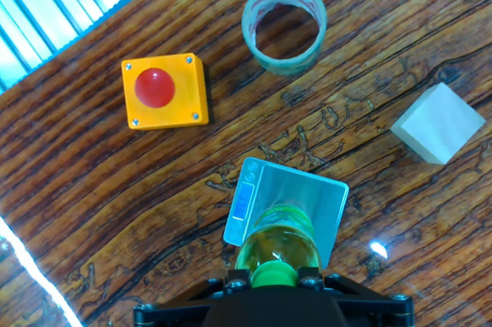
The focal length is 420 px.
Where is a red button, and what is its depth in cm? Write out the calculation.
Pixel: (155, 86)
Endpoints: (135, 87), (174, 87)
Size in the image = 174 - 135 = 39 px
True size ~ 3.8 cm
Depth = focal length * true size / size in the image = 420 * 3.8 / 39 = 40.9 cm
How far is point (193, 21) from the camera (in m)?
0.491
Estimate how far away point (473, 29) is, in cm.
47.0
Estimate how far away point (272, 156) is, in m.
0.494
